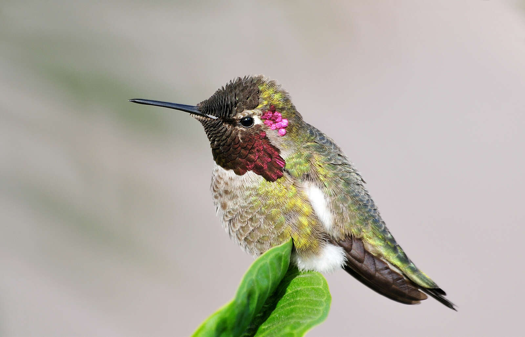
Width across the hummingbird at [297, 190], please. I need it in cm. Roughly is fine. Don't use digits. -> three centimetres
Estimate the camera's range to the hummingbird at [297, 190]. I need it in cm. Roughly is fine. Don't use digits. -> thirteen centimetres
